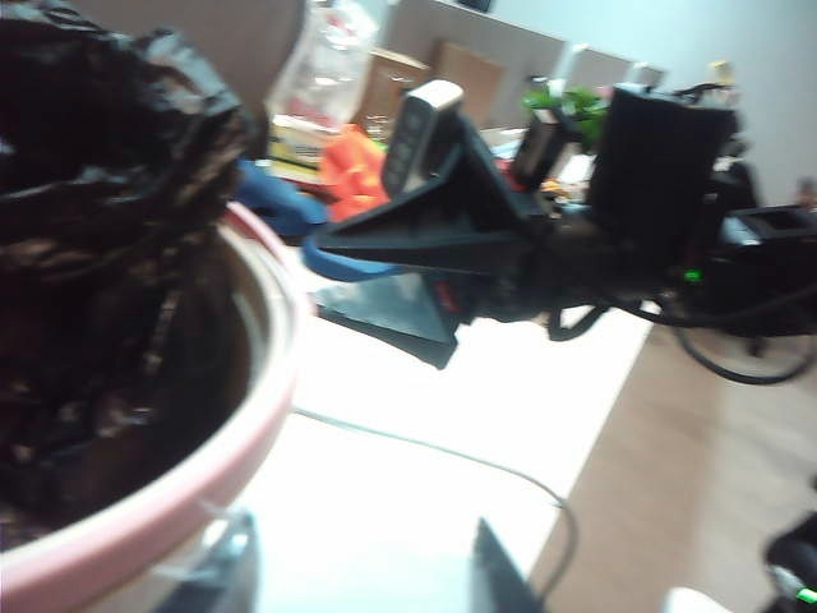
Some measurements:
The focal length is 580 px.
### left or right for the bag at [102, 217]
left

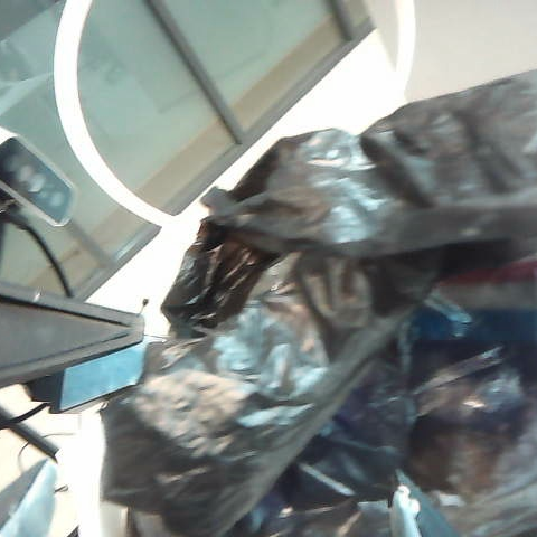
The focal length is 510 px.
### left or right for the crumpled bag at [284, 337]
right

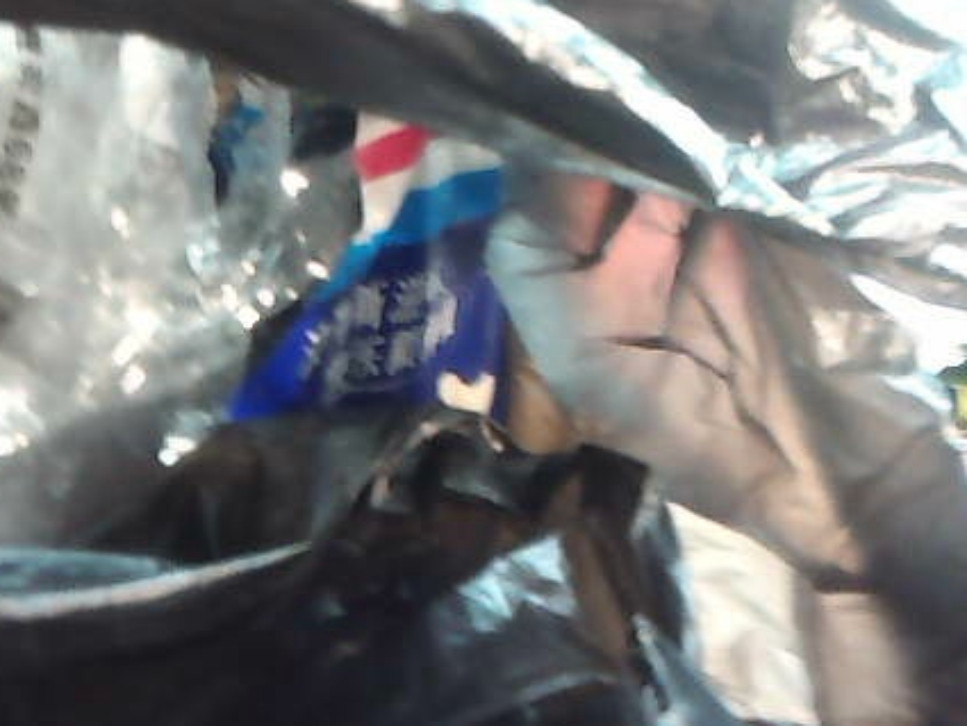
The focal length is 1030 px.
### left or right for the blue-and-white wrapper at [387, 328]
right

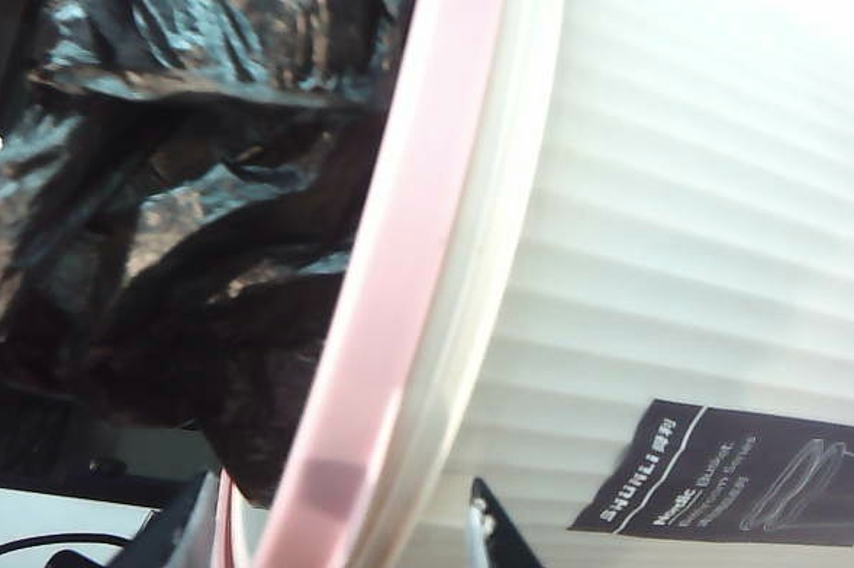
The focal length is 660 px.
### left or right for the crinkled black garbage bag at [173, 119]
left

